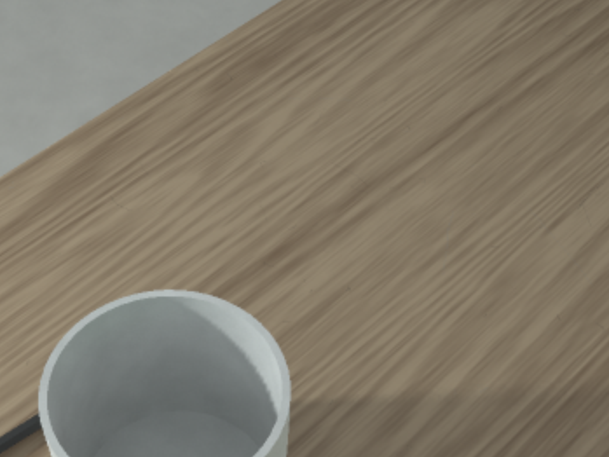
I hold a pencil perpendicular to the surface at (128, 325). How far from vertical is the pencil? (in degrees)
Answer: 90 degrees
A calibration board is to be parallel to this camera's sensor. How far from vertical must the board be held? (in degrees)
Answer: 48 degrees
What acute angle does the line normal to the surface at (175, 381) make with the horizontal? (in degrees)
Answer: 1 degree
